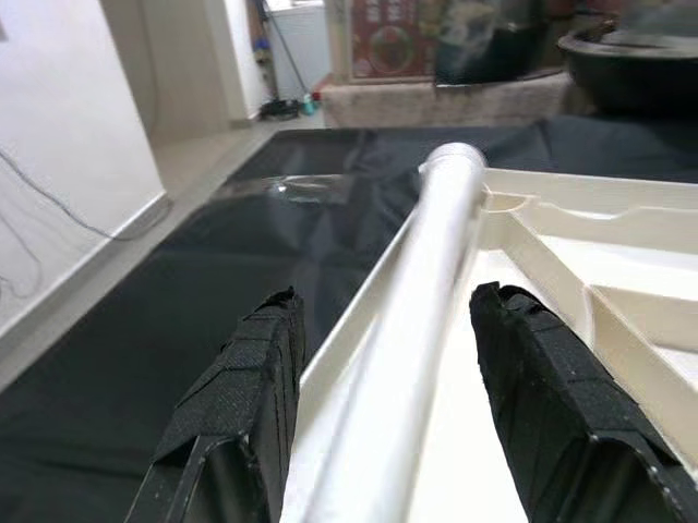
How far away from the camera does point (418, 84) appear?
3.100 feet

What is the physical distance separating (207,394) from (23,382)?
0.916 ft

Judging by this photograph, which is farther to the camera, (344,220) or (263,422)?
(344,220)

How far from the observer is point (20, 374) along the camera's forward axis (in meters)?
0.279

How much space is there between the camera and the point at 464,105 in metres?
0.938

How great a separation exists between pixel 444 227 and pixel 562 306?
0.273 ft

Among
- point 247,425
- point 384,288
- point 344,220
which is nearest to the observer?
point 247,425

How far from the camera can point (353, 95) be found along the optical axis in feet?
3.167

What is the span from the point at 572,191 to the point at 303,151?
0.354 meters

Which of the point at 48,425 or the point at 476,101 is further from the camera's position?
the point at 476,101

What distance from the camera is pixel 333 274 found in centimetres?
34.4

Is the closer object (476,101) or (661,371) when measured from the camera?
(661,371)

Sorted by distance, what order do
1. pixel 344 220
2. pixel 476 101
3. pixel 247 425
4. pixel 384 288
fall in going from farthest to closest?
1. pixel 476 101
2. pixel 344 220
3. pixel 384 288
4. pixel 247 425

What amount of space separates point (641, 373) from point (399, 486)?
0.132 m

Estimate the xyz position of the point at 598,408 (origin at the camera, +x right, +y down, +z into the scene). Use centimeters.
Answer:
(3.4, 2.1, 6.3)

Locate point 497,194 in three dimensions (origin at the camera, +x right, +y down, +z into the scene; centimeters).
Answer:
(11.4, -5.0, 35.2)

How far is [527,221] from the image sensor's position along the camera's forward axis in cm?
33.3

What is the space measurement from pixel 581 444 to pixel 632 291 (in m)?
0.209

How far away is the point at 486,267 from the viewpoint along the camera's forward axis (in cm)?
29.7

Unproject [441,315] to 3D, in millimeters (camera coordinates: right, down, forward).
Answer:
(45, 30, 231)

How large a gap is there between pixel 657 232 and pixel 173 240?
0.386 meters

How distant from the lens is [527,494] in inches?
3.04

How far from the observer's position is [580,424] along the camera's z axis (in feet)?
0.200
